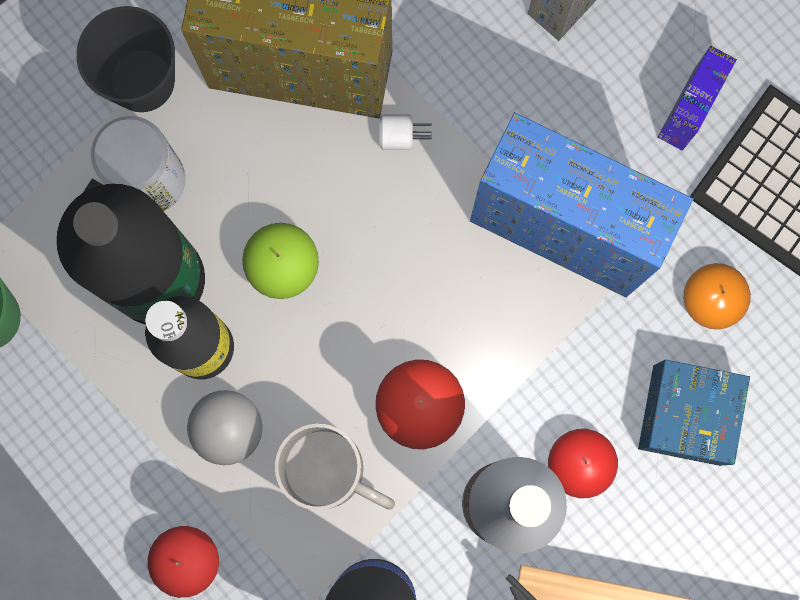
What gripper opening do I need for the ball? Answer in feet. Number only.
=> 0.2
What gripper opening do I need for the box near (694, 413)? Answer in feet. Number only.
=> 0.3
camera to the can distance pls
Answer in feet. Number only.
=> 4.5
